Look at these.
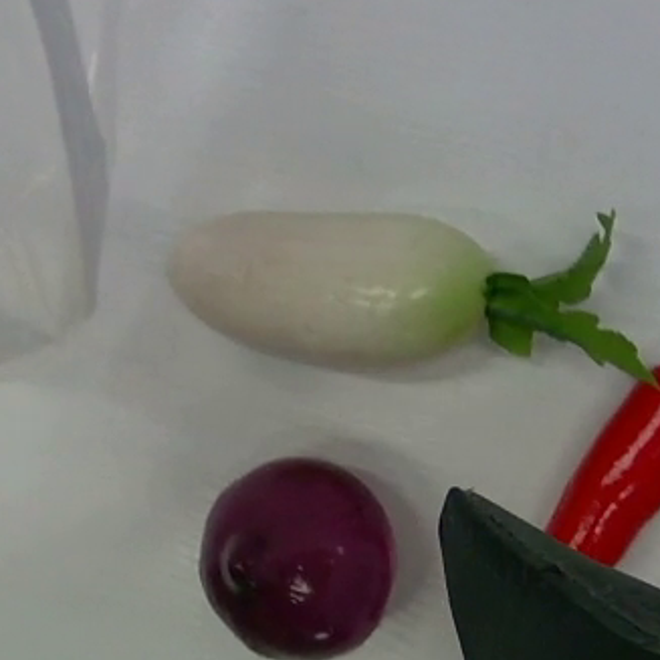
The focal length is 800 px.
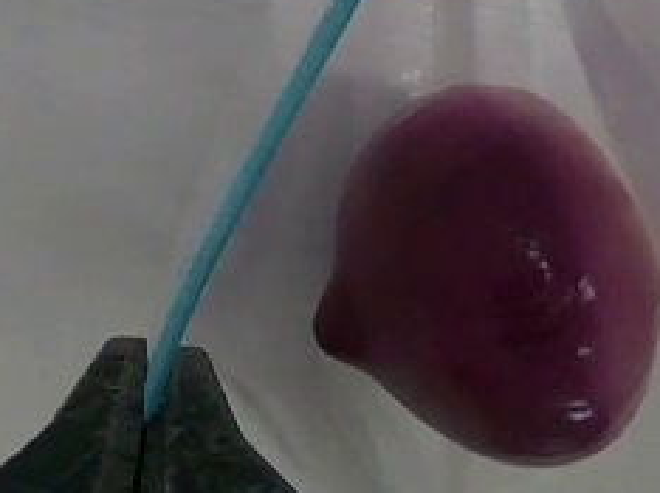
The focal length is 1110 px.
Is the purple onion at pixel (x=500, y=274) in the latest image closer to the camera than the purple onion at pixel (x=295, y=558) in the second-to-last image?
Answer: Yep.
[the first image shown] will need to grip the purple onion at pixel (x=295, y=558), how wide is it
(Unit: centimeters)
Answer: 7.1 cm.
